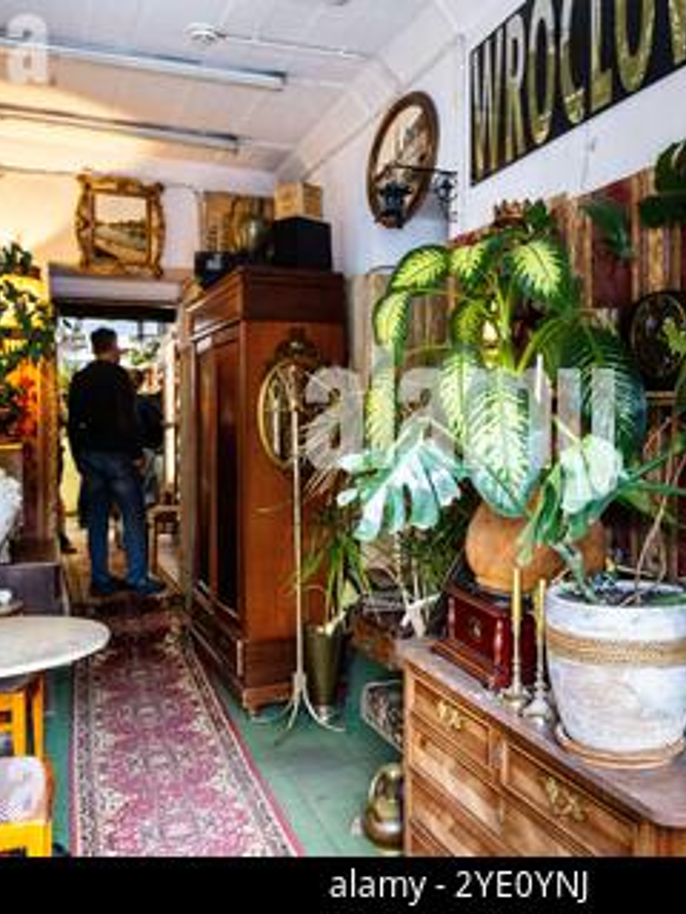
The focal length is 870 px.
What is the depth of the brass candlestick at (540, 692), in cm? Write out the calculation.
Edges: (538, 583), (544, 724)
Physical span ~ 33.8 cm
Apparent span = sqrt((544 - 538)**2 + (724 - 583)**2) = 141 px
Distance = focal length * physical span / apparent span = 870 * 33.8 / 141 = 208.6 cm
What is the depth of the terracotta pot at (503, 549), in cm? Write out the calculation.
Edges: (463, 543), (604, 565)
Physical span ~ 38.1 cm
Apparent span = sqrt((604 - 463)**2 + (565 - 543)**2) = 143 px
Distance = focal length * physical span / apparent span = 870 * 38.1 / 143 = 231.8 cm
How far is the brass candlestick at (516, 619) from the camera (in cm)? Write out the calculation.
Edges: (514, 568), (513, 710)
Physical span ~ 35.0 cm
Apparent span = sqrt((514 - 513)**2 + (710 - 568)**2) = 142 px
Distance = focal length * physical span / apparent span = 870 * 35.0 / 142 = 214.4 cm
